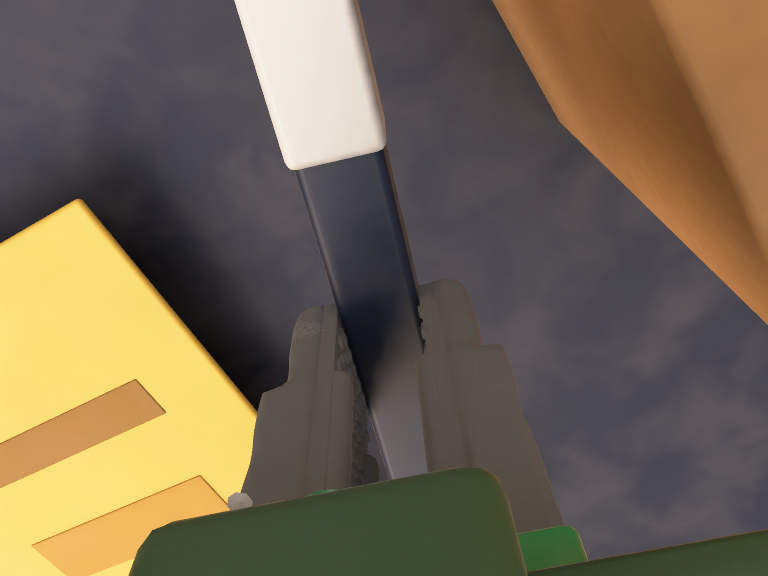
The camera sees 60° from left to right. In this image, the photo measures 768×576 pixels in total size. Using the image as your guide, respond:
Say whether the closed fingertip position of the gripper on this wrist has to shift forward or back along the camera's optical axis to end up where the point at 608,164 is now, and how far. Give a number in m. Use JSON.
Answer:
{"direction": "forward", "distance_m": 0.055}

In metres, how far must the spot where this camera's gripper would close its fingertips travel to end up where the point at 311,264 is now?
0.15

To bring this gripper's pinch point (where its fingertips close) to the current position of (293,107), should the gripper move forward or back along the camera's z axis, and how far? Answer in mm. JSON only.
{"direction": "back", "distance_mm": 37}

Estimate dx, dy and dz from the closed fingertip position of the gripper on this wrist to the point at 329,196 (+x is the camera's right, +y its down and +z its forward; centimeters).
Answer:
(-1.2, -3.1, -2.6)

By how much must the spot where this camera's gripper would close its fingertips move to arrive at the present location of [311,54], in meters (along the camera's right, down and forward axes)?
(-0.014, -0.054, -0.041)

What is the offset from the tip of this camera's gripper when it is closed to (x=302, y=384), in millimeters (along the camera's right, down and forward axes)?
(-17, 5, -33)

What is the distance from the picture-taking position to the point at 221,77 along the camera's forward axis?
0.869ft

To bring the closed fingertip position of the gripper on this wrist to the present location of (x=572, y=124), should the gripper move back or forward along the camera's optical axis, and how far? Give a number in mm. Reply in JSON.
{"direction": "forward", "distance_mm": 83}

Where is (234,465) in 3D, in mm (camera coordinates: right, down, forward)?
(-71, 85, 317)

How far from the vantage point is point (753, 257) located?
0.11m

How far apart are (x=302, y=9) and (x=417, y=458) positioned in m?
0.11

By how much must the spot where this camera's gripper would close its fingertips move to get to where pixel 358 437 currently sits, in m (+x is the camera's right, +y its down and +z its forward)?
(-0.007, 0.018, -0.021)

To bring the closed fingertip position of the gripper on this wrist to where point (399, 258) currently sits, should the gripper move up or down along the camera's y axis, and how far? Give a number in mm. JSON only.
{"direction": "up", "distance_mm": 19}

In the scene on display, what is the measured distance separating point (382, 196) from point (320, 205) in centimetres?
1.2

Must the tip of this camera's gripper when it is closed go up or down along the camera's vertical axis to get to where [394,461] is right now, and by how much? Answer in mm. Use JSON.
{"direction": "down", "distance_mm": 30}

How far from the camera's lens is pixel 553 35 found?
0.17 m

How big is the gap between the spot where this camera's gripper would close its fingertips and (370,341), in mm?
11

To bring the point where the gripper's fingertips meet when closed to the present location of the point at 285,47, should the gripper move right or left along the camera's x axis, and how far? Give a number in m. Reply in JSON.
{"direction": "left", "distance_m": 0.019}

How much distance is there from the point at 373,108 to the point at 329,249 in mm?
31

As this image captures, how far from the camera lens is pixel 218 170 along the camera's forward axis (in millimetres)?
283
